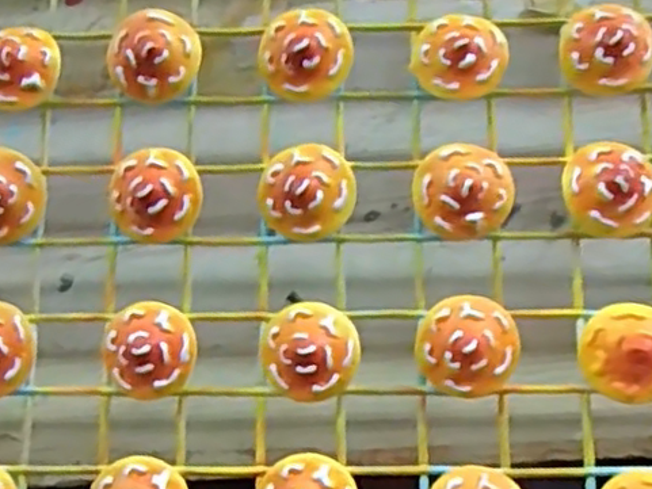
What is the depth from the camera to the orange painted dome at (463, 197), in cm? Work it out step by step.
Opposite edges: (411, 192), (515, 192)
True size across the line of sight ≈ 2.2 cm
Size in pixels = 515 − 411 = 104 px
Focal length ≈ 840 px
Distance from the camera = focal length × true size / size in pixels = 840 × 2.2 / 104 = 17.8 cm
